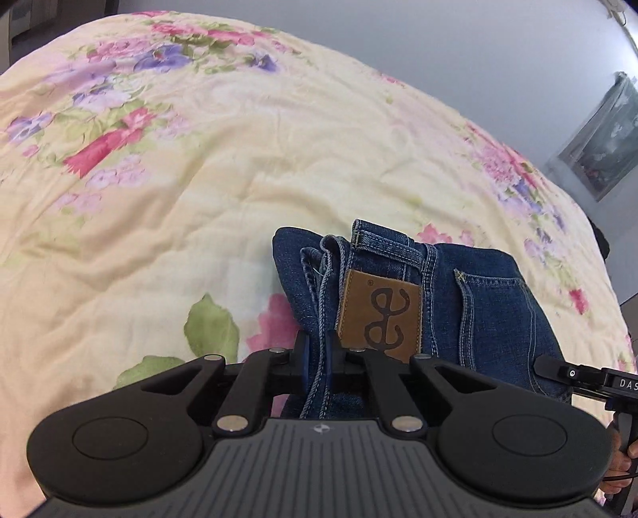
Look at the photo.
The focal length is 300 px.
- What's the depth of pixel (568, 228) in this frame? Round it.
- 62cm
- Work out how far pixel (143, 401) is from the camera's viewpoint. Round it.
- 6cm
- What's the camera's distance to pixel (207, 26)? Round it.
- 47cm
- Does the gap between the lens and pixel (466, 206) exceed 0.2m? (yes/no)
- yes
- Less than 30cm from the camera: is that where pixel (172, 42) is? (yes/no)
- no
